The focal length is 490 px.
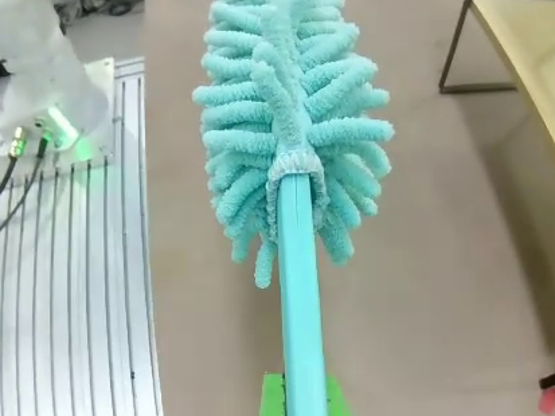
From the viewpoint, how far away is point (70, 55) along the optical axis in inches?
27.35

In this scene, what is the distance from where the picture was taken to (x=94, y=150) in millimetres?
769

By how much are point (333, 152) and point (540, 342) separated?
43.1 centimetres

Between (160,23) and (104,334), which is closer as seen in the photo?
(104,334)

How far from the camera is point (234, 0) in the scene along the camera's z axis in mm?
183

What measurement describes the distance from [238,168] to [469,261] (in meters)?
0.42

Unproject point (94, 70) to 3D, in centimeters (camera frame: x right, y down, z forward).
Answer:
(-34.3, -26.7, 85.2)

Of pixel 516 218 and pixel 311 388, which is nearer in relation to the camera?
pixel 311 388

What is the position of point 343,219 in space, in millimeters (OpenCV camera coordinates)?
(22, 4, 163)

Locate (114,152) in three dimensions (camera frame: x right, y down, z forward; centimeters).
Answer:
(-27.0, -9.7, 77.6)

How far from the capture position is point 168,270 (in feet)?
1.69

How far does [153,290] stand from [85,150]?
37.3 cm

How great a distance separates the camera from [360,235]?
0.52 meters

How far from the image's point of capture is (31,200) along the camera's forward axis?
2.430ft

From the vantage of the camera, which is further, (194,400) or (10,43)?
(10,43)

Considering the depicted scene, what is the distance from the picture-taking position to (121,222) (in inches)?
27.98

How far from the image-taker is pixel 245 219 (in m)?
0.16

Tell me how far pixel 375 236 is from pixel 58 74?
0.53 m

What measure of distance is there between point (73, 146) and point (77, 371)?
373mm

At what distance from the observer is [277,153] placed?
0.460ft

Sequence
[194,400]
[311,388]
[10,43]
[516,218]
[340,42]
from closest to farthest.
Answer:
[311,388]
[340,42]
[194,400]
[516,218]
[10,43]

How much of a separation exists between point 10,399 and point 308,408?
2.132 ft

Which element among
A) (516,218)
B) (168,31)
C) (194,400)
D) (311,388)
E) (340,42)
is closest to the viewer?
(311,388)
